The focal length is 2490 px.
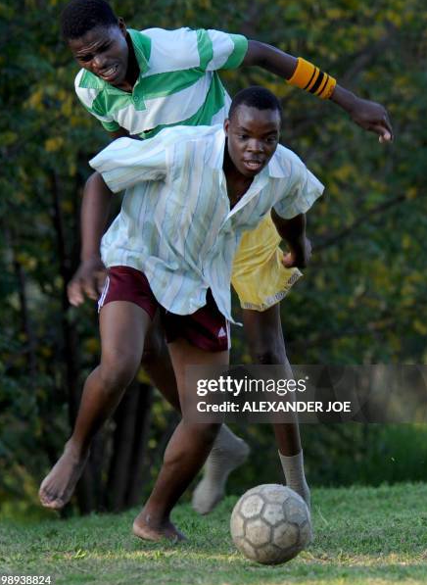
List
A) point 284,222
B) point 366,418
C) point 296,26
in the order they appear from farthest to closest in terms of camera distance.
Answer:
point 296,26
point 366,418
point 284,222

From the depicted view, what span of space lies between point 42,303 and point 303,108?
3.21 meters

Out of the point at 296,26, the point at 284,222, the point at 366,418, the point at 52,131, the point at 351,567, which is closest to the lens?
the point at 351,567

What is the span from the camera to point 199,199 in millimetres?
10258

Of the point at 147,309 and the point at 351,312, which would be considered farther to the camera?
the point at 351,312

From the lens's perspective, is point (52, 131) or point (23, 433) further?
point (23, 433)

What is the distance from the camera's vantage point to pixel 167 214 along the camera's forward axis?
407 inches

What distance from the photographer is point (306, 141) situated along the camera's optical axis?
25.1 metres

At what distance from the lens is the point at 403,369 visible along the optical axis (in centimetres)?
2164

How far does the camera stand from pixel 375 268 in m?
24.5

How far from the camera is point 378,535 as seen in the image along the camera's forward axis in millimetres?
11328

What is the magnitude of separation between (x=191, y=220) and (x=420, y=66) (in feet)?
52.8

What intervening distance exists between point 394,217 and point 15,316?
4218 mm

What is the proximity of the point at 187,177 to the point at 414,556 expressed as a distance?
1799mm

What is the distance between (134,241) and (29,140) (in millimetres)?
8869

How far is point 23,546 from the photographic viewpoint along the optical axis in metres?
11.1

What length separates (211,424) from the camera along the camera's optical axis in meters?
10.4

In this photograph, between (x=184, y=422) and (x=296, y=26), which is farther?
(x=296, y=26)

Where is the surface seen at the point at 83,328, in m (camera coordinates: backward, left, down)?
(-22.95, 1.20, 0.33)

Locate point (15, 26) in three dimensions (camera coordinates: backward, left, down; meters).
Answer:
(-19.14, 1.52, -2.04)

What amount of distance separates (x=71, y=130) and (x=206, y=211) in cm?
825

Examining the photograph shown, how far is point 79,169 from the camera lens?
71.6 ft

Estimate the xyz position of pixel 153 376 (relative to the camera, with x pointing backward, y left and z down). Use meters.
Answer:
(-11.58, 0.28, 0.39)
